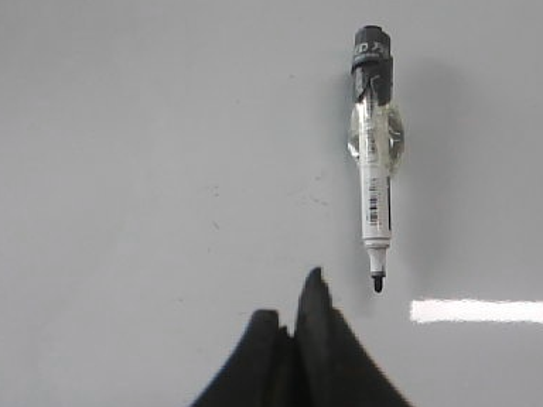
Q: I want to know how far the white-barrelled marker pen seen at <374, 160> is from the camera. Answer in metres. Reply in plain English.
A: From where the picture was taken, the white-barrelled marker pen seen at <374, 160> is about 0.34 m away.
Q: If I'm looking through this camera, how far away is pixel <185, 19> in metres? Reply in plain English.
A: The camera depth at pixel <185, 19> is 0.40 m.
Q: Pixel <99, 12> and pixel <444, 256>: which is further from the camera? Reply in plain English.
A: As for pixel <99, 12> and pixel <444, 256>, the farther away is pixel <99, 12>.
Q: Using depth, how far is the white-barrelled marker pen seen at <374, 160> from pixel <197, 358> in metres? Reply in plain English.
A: Straight-line distance, the white-barrelled marker pen seen at <374, 160> to pixel <197, 358>: 0.14 m.
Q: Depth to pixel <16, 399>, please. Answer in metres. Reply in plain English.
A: The camera sees pixel <16, 399> at a depth of 0.37 m.
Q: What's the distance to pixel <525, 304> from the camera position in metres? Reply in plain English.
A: Pixel <525, 304> has a depth from the camera of 0.35 m.
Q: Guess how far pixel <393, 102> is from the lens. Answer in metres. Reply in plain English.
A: The photo places pixel <393, 102> at a depth of 0.38 m.
